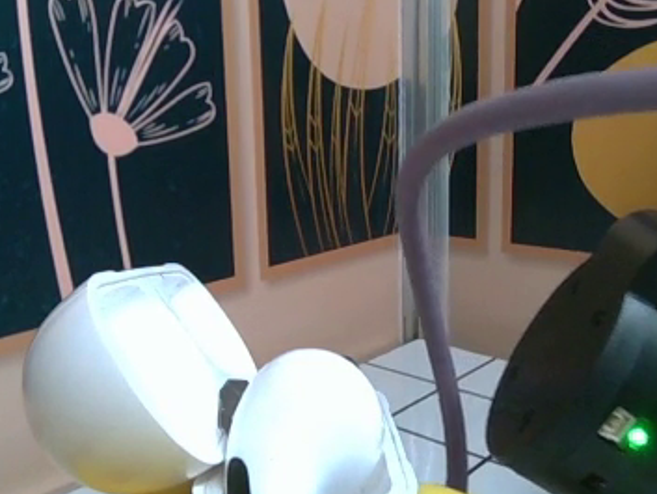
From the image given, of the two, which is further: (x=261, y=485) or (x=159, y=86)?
(x=159, y=86)

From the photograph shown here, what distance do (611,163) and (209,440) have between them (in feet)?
2.350

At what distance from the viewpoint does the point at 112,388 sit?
0.068 metres

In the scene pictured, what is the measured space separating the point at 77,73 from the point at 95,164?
6.7 cm

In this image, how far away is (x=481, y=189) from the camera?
819 millimetres

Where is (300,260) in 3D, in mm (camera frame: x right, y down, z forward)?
(-28, 13, 730)

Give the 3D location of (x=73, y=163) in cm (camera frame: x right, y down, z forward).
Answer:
(-18.7, -6.1, 53.2)

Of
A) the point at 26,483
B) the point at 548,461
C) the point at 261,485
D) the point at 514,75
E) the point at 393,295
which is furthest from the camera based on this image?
the point at 393,295

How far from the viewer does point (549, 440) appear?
154 mm

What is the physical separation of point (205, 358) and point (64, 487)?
514 mm

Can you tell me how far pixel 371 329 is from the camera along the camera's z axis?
82.8 centimetres

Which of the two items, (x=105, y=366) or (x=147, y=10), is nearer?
(x=105, y=366)

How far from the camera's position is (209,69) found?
61.6 centimetres

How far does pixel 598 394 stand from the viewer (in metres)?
0.149

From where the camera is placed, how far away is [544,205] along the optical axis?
2.534 feet

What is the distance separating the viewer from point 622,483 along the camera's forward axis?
15.4cm

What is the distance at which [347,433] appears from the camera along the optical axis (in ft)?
0.243

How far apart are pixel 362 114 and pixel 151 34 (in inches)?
10.63

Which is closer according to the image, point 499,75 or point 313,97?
point 313,97

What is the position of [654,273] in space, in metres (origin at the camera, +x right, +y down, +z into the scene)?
(0.067, 0.005, 0.153)

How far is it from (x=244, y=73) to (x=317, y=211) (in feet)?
0.529

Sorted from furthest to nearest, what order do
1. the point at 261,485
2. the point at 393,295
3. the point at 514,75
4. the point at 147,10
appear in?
the point at 393,295 > the point at 514,75 > the point at 147,10 > the point at 261,485

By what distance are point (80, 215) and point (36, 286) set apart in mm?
62
